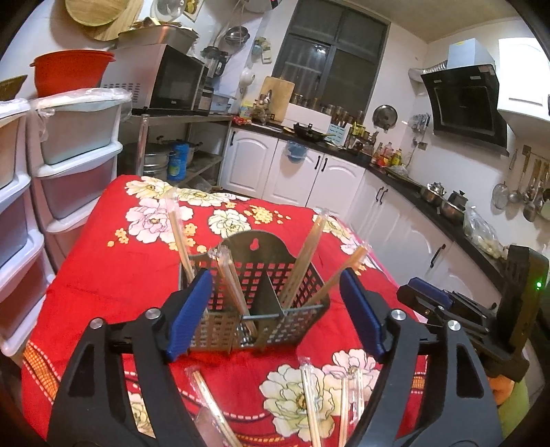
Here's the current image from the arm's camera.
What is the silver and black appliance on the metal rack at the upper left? It is a microwave oven.
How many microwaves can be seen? Just one
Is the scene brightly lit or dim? The scene is brightly lit.
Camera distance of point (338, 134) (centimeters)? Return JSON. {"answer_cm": 211.2}
